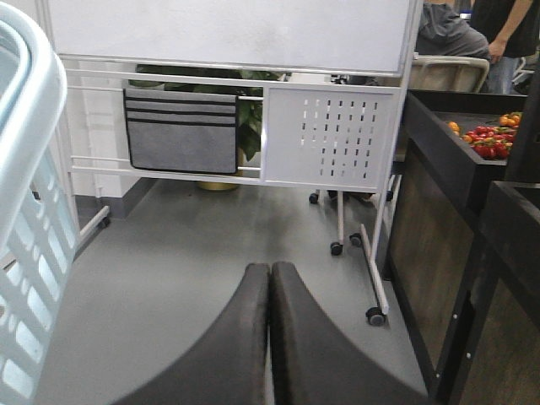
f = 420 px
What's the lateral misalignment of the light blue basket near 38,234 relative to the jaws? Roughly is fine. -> Left by 0.13 metres.
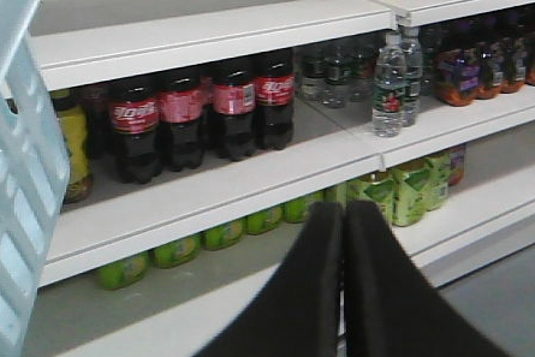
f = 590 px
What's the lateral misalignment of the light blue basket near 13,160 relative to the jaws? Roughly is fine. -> Left by 0.11 metres.
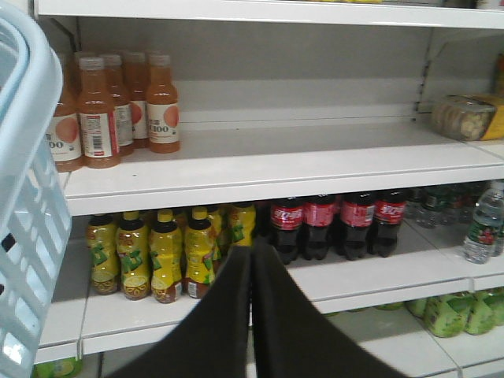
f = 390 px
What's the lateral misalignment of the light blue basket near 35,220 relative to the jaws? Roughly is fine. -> Left by 0.11 metres.
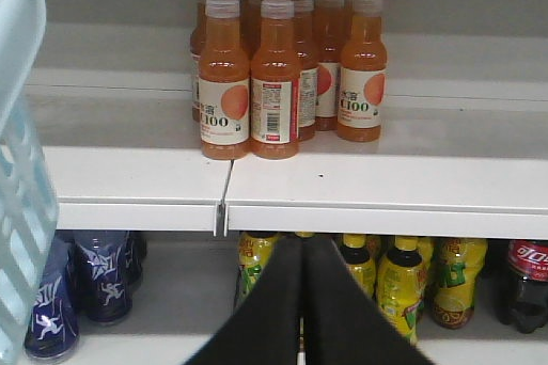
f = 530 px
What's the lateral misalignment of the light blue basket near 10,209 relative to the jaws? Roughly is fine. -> Left by 0.11 metres.
